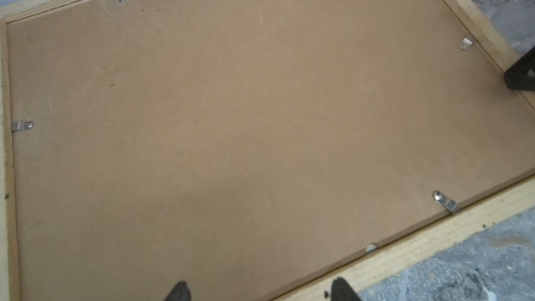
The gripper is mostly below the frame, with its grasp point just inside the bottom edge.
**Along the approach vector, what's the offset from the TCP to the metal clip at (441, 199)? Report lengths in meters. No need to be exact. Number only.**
0.09

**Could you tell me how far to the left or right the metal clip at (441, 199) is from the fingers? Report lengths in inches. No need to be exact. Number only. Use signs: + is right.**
+5

